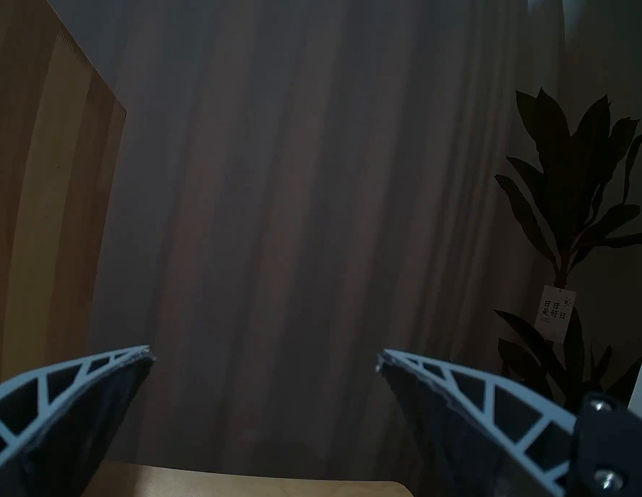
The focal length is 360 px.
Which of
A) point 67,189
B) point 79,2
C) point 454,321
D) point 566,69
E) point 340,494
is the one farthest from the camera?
point 566,69

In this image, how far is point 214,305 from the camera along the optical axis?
35.87 inches

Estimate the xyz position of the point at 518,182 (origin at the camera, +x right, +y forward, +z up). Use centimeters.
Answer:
(63.4, 114.3, 20.9)

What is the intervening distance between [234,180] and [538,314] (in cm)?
82.6

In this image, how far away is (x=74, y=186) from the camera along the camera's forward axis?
0.814 ft

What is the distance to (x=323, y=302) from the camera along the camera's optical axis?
0.985 metres

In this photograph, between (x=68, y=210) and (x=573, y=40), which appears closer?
(x=68, y=210)

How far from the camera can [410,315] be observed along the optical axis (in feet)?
3.471

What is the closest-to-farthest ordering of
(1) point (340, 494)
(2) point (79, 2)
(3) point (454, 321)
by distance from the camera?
(1) point (340, 494)
(2) point (79, 2)
(3) point (454, 321)

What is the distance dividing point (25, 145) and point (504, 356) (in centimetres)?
89.4

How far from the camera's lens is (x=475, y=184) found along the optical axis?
110.6 cm

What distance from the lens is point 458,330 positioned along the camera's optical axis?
111.7 centimetres

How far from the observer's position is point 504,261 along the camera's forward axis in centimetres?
116.3

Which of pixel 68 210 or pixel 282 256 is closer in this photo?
pixel 68 210

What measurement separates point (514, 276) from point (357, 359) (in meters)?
0.598

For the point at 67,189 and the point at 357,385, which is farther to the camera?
the point at 357,385

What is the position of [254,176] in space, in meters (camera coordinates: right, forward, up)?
(-0.172, 0.926, 0.194)

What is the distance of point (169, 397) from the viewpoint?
892mm

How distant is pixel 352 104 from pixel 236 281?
0.586 m

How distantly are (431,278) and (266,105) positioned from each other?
68.3 cm

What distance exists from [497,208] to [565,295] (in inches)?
15.64

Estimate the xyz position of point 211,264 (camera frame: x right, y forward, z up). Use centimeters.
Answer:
(-28.5, 90.4, -4.2)

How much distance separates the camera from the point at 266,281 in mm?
940
